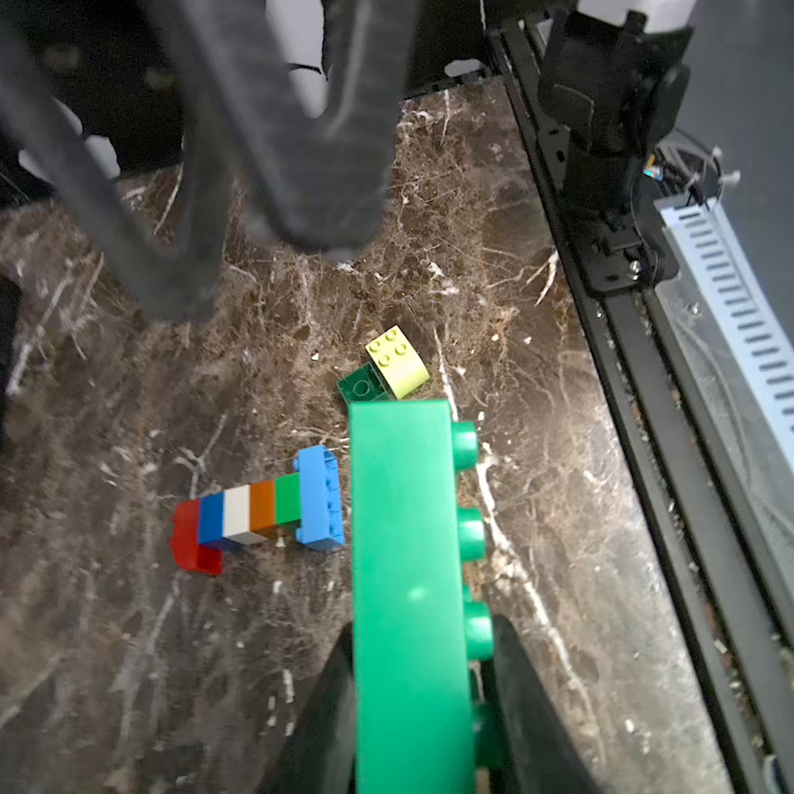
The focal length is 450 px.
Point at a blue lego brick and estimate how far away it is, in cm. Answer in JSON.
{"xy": [319, 533], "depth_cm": 29.9}
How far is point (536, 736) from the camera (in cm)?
6.3
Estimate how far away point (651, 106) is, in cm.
29.8
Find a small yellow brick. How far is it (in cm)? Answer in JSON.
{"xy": [403, 370], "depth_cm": 35.6}
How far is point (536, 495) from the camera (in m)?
0.311
